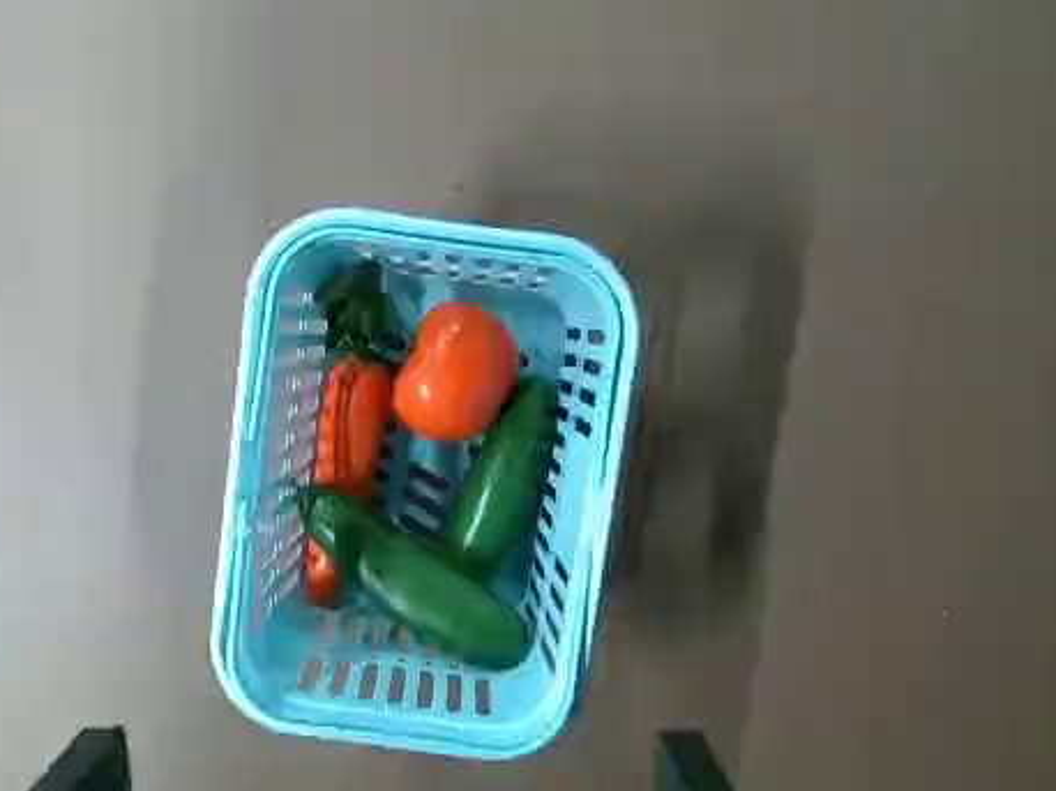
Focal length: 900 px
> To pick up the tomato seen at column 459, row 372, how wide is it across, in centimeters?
6.5 cm
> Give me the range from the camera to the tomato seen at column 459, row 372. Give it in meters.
0.526 m
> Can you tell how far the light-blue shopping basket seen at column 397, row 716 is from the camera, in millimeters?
477 mm
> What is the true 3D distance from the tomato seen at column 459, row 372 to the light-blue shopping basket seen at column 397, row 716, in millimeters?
196 mm
